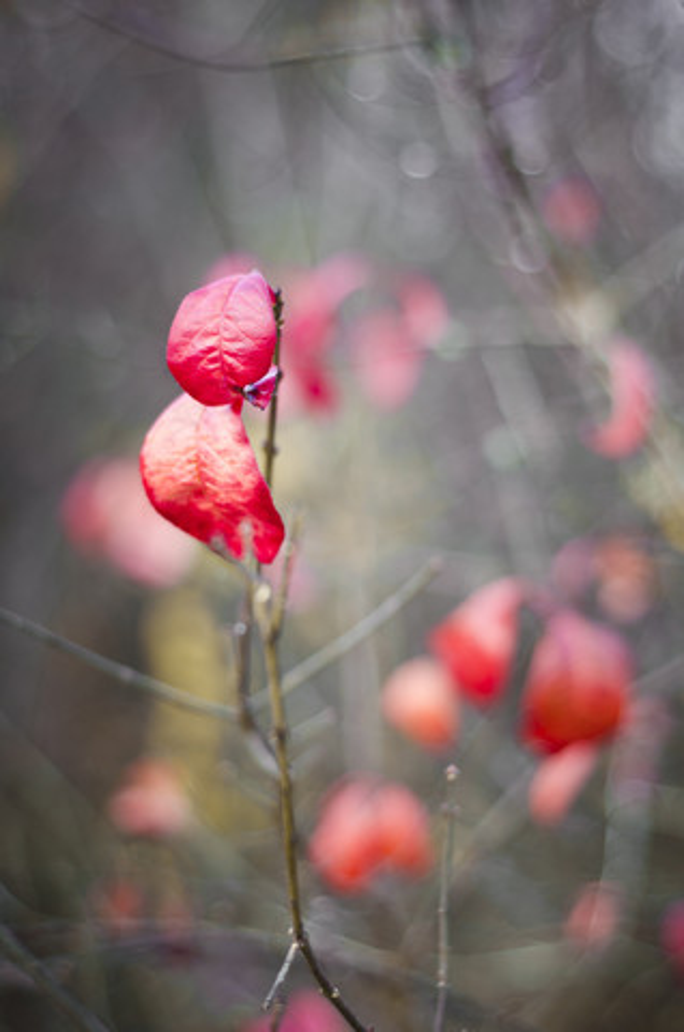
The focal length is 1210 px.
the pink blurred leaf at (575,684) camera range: 349 mm
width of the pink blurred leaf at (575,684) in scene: 29 mm
